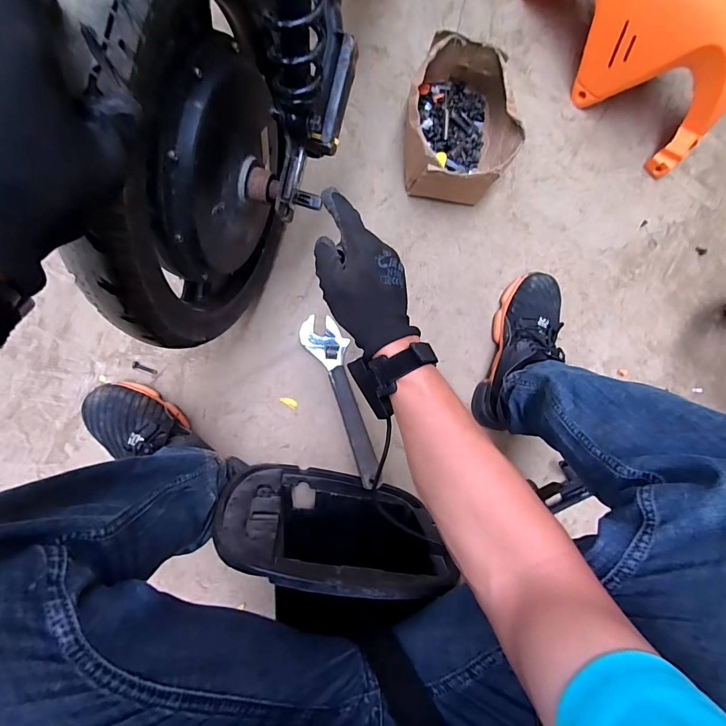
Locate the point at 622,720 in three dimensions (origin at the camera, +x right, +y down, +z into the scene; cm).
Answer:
(12.1, 16.7, 17.5)

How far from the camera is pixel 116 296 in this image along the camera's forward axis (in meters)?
0.291

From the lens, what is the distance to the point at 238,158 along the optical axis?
1.197ft

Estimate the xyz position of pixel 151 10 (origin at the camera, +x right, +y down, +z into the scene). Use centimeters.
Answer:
(-12.9, -21.6, 22.9)

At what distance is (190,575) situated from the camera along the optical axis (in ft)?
1.918

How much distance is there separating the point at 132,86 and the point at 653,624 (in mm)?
472

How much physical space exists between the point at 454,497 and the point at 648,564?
0.133m

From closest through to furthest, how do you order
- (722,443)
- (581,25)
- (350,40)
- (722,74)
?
(722,443) < (350,40) < (722,74) < (581,25)

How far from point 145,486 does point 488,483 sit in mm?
305

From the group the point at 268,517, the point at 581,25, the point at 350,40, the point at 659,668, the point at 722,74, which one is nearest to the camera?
the point at 659,668

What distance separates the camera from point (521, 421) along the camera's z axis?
1.727ft

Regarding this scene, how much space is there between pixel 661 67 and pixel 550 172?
7.93 inches

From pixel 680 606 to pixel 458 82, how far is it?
29.04 inches

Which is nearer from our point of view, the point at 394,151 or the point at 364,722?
the point at 364,722

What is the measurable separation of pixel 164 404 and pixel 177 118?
38.4cm

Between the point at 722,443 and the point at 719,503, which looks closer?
the point at 719,503

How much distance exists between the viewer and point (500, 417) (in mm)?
592

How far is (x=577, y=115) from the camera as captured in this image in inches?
26.80

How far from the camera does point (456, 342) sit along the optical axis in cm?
65.4

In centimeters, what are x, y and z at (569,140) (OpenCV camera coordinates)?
(37.6, -40.5, 68.1)

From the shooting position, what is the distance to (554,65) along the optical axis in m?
0.669

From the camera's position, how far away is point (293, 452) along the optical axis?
61.3cm

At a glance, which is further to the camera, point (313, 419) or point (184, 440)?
point (313, 419)
